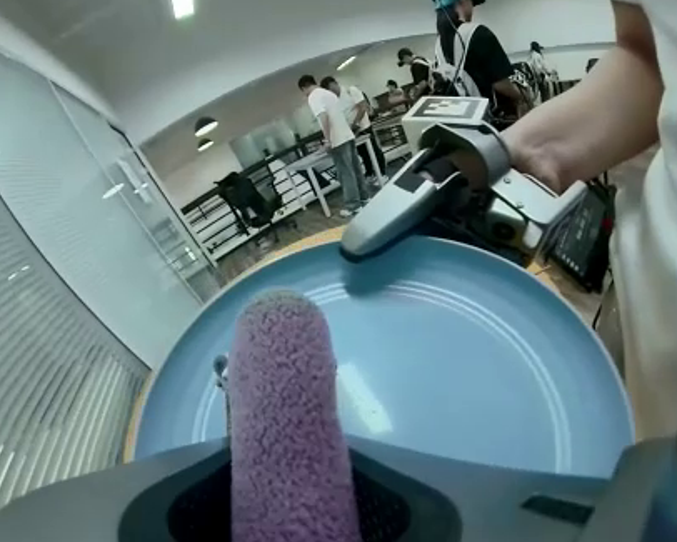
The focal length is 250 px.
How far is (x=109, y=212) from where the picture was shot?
3.288 feet

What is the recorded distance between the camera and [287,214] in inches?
155.75

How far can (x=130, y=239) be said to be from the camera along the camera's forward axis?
1.132m

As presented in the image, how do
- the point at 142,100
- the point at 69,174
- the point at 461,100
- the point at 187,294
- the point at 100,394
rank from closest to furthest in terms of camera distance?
the point at 461,100
the point at 100,394
the point at 69,174
the point at 187,294
the point at 142,100

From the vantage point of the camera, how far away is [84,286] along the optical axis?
1.821 feet

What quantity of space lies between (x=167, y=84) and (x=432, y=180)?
4.245 metres

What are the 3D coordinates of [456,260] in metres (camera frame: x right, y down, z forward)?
(0.090, -0.009, 0.192)

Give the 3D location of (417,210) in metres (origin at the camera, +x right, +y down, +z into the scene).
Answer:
(0.060, -0.046, 0.194)

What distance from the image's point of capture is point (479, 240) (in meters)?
0.210

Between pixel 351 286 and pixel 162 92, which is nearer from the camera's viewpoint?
pixel 351 286

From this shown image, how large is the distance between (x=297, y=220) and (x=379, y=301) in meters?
3.680

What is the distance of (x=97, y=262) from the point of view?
695mm

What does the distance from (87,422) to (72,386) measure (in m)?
0.097

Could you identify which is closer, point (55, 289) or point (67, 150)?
point (55, 289)

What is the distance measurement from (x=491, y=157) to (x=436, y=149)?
0.046 m

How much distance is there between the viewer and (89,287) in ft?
1.895

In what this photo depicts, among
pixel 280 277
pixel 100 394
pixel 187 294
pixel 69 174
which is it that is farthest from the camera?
pixel 187 294

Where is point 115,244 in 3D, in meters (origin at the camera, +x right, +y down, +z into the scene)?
(-1.042, -0.166, 0.915)

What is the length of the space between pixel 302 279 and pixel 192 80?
4244mm

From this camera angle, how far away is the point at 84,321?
48.9 cm

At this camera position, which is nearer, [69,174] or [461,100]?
[461,100]

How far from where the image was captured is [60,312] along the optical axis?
16.20 inches

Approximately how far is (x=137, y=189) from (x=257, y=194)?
56.50 inches
